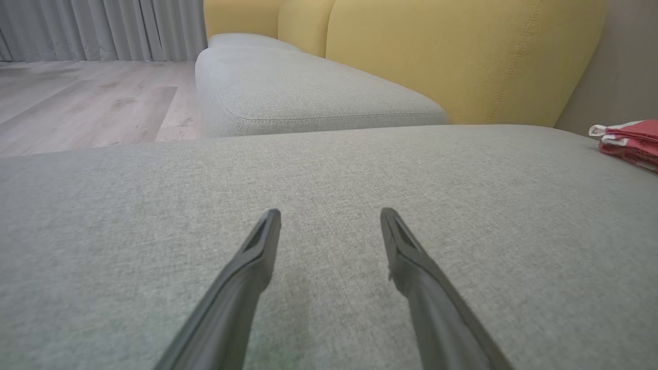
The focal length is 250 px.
Depth estimate for the spot at pixel (162, 151), please. Use m. Round it. Reply in plain English.

The spot at pixel (162, 151) appears at a camera distance of 0.21 metres.

Estimate, in the real 3D scene, the distance from the spot at pixel (232, 188) to the yellow backrest near (462, 51). Use m. Round it. Reply in plain English.

The spot at pixel (232, 188) and the yellow backrest near (462, 51) are 0.72 metres apart.

Okay, how far behind the spot at pixel (72, 298) does the yellow backrest near (462, 51) sit, in m? Round it. Reply in plain English.

The distance from the camera to the yellow backrest near (462, 51) minus the distance to the spot at pixel (72, 298) comes out to 0.54 metres.

What's the distance from my viewpoint to the spot at pixel (235, 59), in m? Round it. Reply in plain English.

By my estimate, the spot at pixel (235, 59) is 0.80 metres from the camera.

quick q: the spot at pixel (332, 81) farther from cam than the spot at pixel (197, 170)? Reply YES or NO.

YES.

Please tell me the depth of the spot at pixel (232, 188) as seen from the camera. Use m. Round it. Reply in plain English.

The z-distance from the camera to the spot at pixel (232, 188) is 0.16 metres.

At what distance from the camera does the spot at pixel (138, 204) appear, in m? Round it. Reply in plain English.

The depth of the spot at pixel (138, 204) is 0.14 metres.

